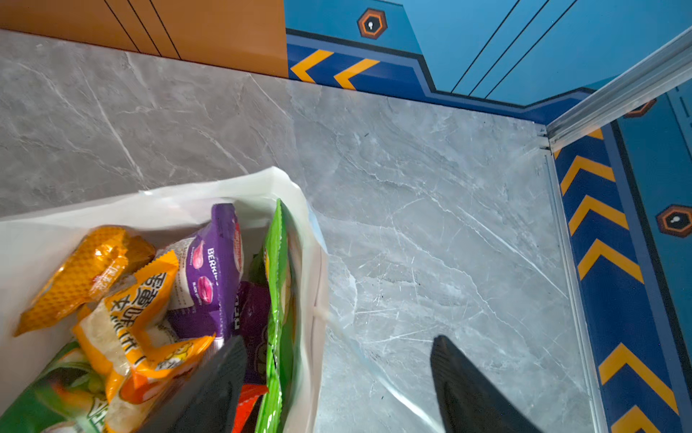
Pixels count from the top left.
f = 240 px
(1) For a loop over y counting up from 0 in top-left-origin pixel coordinates, which is reached first, the orange packet at 109,254 or the tall green packet at 63,403?
Solution: the orange packet
(2) Viewing this photo on a small screen that starts at the top and scrolls down, which of the orange packet at 109,254 or the tall green packet at 63,403 comes into view last?
Solution: the tall green packet
(3) In the camera image, with column numbers increasing leftward, does the tall green packet at 63,403 have a smaller or larger column number than the gripper?
Solution: larger
